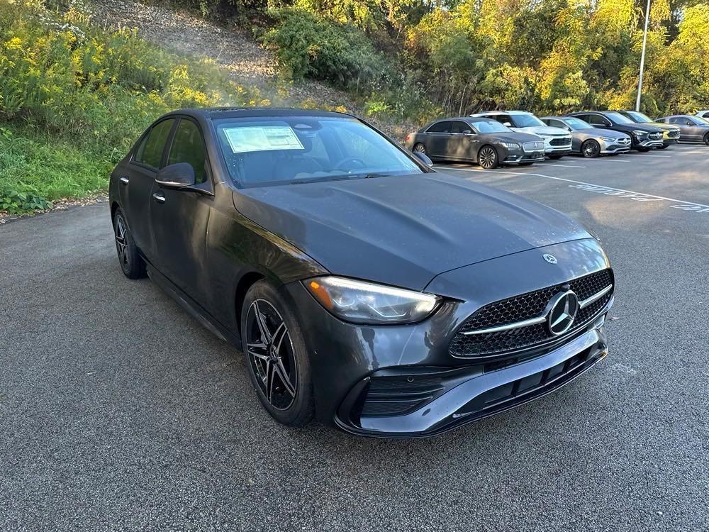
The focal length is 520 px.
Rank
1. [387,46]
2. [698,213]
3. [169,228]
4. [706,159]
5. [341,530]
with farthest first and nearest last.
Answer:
[387,46] → [706,159] → [698,213] → [169,228] → [341,530]

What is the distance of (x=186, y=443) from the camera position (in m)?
2.53

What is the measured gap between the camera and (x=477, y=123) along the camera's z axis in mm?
14995

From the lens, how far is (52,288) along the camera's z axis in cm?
466

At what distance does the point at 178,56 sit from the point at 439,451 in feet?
61.5

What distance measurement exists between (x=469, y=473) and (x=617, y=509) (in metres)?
0.60

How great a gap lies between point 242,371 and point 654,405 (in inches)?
92.9

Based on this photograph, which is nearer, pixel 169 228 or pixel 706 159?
pixel 169 228

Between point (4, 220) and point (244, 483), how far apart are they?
694 cm

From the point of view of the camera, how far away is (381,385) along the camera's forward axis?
2109mm

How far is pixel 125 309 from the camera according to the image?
13.7 ft

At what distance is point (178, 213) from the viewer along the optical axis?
11.1 ft

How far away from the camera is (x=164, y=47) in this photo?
60.4 feet

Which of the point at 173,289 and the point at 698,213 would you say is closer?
the point at 173,289

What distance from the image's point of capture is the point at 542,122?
1707 cm

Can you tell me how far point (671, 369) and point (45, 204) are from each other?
28.2 ft

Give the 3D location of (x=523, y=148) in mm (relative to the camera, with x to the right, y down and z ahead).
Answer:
(4520, -3136, 13782)

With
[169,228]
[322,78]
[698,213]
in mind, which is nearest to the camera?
[169,228]

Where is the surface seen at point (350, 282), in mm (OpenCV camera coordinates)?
(-16, 69, 2151)

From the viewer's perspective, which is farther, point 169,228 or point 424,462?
point 169,228

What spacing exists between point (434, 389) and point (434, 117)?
2316cm

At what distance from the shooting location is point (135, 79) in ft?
46.2

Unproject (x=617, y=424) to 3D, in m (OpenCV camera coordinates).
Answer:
(1.35, 0.81, 2.65)
